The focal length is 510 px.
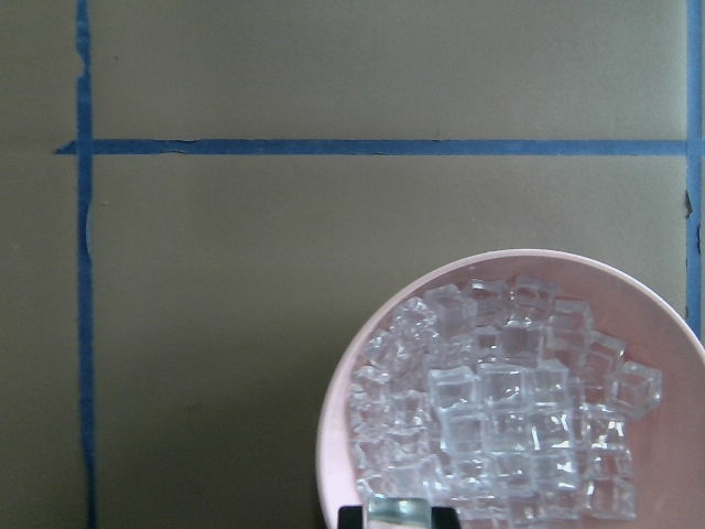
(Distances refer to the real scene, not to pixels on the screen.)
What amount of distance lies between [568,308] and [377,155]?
153 mm

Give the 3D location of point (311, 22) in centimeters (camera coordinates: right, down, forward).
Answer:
(-2.8, -15.9, 33.8)

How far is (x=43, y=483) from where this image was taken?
1.114ft

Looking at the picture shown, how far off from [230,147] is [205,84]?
4.5 cm

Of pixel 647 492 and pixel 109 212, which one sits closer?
pixel 647 492

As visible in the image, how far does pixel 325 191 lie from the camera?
340 millimetres

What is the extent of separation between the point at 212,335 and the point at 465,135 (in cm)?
21.6

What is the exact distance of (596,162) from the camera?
1.127 ft

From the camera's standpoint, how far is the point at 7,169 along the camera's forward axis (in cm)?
33.5

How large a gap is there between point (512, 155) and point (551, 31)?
0.09m

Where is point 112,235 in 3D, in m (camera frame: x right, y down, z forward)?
(-0.160, -0.018, 0.337)

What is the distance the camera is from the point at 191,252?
0.34m

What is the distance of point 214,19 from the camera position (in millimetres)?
337

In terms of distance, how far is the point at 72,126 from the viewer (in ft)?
1.10

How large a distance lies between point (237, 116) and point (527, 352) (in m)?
0.23

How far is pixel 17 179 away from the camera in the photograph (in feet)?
1.10

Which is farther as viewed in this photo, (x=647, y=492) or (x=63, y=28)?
(x=63, y=28)

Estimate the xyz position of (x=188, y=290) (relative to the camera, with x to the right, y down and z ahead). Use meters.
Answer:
(-0.110, 0.018, 0.339)

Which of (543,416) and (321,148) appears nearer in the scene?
(543,416)

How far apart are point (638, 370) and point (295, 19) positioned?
0.30 metres

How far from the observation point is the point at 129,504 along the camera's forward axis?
341mm
